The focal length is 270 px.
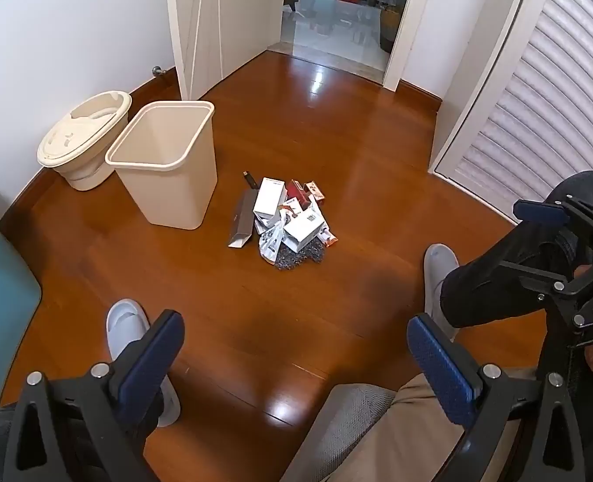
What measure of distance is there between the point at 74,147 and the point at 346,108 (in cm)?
105.1

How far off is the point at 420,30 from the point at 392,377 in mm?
1413

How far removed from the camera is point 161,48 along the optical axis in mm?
916

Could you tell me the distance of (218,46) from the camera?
0.93 m

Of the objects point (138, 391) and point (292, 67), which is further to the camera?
point (292, 67)

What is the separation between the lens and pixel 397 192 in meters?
0.84

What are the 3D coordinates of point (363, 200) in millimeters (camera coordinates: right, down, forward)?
(203, -123, 799)

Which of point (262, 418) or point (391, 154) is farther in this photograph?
point (391, 154)

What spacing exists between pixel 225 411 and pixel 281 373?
0.15 metres

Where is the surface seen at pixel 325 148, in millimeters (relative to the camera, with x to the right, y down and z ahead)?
(102, -325, 906)

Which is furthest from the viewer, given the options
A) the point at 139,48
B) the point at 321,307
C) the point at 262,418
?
the point at 139,48

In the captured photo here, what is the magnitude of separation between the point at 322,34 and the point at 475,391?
232.9 cm

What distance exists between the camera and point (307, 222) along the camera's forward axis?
64.4cm

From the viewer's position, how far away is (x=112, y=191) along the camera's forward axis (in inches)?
28.46

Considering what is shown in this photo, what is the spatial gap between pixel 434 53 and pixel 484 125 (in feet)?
2.02

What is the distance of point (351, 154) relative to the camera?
0.91 metres

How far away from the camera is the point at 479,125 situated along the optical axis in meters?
0.67

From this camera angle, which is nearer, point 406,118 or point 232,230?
point 232,230

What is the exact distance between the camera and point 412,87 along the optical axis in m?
1.14

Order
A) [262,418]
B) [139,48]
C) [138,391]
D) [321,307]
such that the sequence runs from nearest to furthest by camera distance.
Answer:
[138,391], [262,418], [321,307], [139,48]

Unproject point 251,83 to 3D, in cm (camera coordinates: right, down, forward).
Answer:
(-21.1, -74.5, 111.0)

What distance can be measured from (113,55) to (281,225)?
99.3cm

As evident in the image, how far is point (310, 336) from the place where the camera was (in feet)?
1.92
